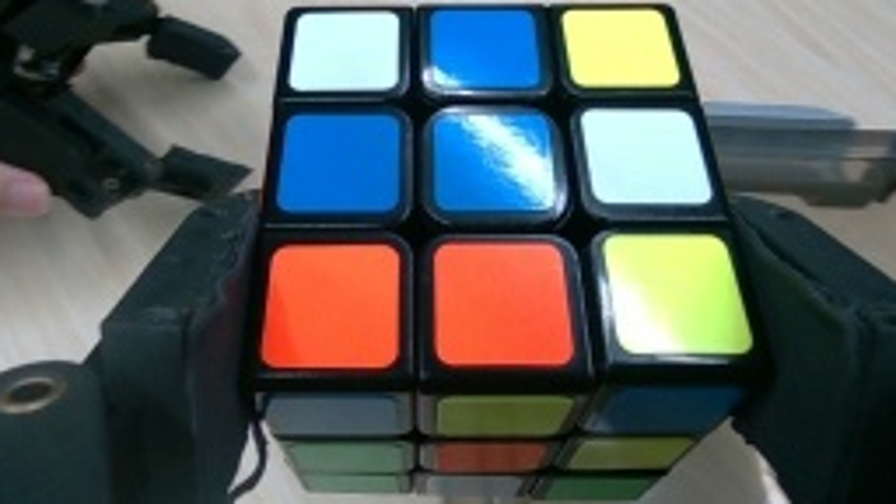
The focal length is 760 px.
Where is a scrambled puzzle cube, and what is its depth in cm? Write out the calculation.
Pixel: (505, 351)
Endpoints: (260, 252), (736, 252)
Apparent span = 736 - 260 = 476 px
Real span: about 5.4 cm
Depth = focal length * real span / apparent span = 760 * 5.4 / 476 = 8.6 cm
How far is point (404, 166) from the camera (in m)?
0.093
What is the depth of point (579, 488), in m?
0.124
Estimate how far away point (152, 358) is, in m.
0.066
